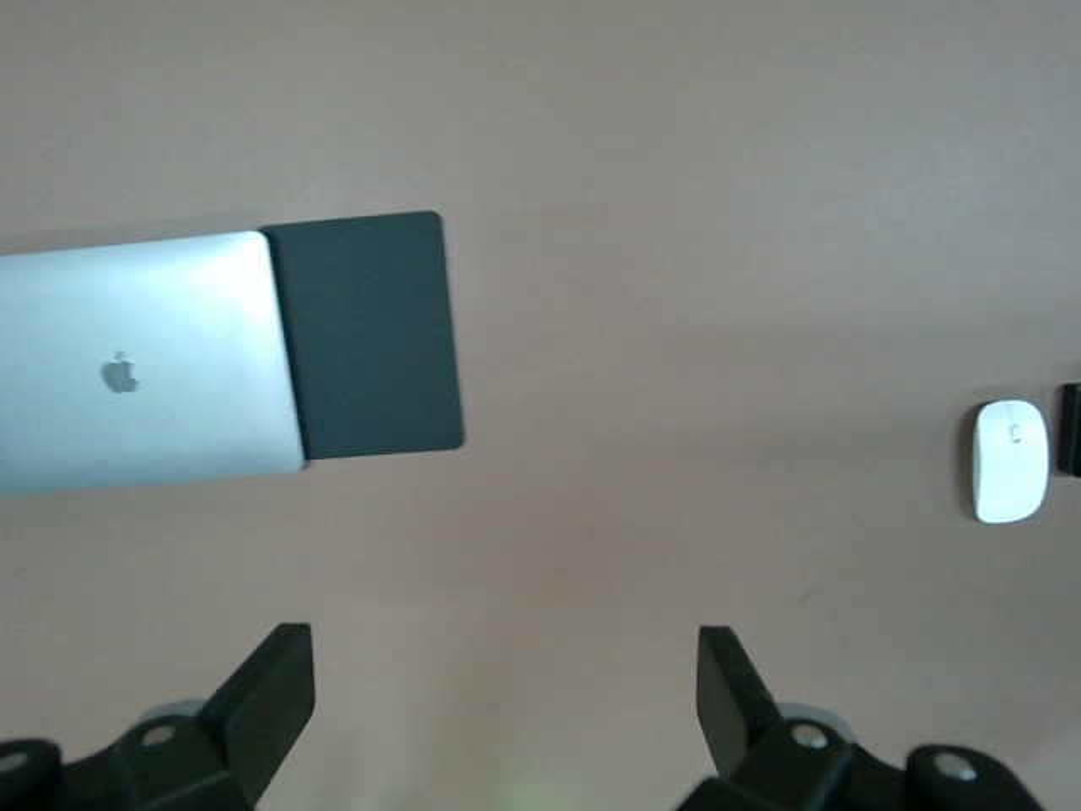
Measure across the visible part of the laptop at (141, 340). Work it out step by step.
Real span ≈ 21.0 cm
Edges: (134, 244), (152, 481)
Span in the image = √((152 − 134)² + (481 − 244)²) = 238 px
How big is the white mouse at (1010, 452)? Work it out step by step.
Real span ≈ 10.9 cm
Edges: (1010, 401), (1010, 521)
Span in the image = 521 − 401 = 120 px
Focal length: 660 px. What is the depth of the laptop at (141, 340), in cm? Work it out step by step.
Distance = focal length × real span / span in the image = 660 × 21.0 / 238 = 58.2 cm
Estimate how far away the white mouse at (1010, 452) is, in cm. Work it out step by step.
Distance = focal length × real span / span in the image = 660 × 10.9 / 120 = 60.0 cm
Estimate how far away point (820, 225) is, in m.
0.548
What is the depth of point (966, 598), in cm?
61.2
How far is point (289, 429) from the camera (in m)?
0.581
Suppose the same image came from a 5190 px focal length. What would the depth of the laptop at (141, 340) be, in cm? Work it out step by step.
Distance = focal length × real span / span in the image = 5190 × 21.0 / 238 = 457.9 cm
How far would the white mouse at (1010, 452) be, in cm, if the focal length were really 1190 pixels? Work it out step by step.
Distance = focal length × real span / span in the image = 1190 × 10.9 / 120 = 108.1 cm
